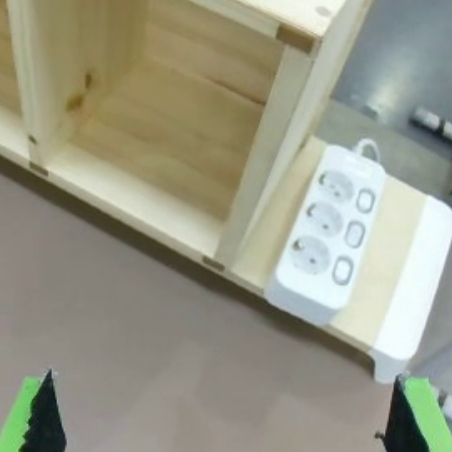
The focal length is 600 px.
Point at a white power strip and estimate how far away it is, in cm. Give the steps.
Location: (316, 276)
Opposite edges: (298, 214), (368, 243)
Span in the image = sqrt((368 - 298)^2 + (243 - 214)^2) = 76 px
Physical span ≈ 7.0 cm
Depth = focal length * physical span / span in the image = 600 * 7.0 / 76 = 55.3 cm
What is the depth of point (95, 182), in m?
0.559
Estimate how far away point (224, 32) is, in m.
0.569
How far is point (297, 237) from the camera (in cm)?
53.4
